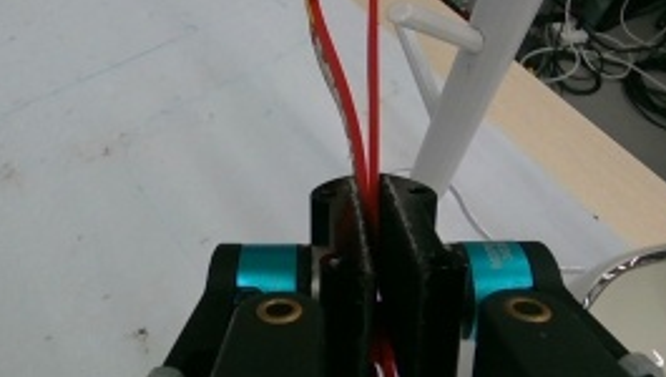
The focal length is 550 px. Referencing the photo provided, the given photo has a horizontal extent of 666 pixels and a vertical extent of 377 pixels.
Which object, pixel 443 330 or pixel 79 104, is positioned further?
pixel 79 104

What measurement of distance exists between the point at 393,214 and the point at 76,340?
0.216 metres

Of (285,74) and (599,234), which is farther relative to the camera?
(285,74)

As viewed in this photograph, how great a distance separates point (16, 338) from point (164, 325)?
69mm

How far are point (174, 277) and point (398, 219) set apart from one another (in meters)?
0.208

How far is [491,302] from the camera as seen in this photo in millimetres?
73

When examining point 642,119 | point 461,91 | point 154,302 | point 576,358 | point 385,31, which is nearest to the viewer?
point 576,358

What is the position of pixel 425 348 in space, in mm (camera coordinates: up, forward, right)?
(-24, 81, 14)

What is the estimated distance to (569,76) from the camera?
135.4 cm

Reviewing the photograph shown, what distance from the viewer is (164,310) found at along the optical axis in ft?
0.870

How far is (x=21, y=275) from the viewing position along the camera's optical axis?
0.267 meters

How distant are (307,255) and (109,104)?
0.286m

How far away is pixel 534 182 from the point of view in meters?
0.334

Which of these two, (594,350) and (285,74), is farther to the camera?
(285,74)

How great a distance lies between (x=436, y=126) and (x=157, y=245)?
15.5 centimetres

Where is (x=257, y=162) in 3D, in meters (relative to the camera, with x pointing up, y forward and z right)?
(0.015, 0.321, -0.045)

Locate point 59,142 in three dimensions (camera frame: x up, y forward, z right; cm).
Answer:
(2.7, 31.4, -16.1)

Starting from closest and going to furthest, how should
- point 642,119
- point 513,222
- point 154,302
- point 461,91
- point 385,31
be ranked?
point 461,91 → point 154,302 → point 513,222 → point 385,31 → point 642,119

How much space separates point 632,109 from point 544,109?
1.122m

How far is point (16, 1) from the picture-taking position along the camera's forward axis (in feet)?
1.238

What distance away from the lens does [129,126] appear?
0.326 meters

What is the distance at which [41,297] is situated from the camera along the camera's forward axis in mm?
262

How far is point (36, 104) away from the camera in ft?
1.077
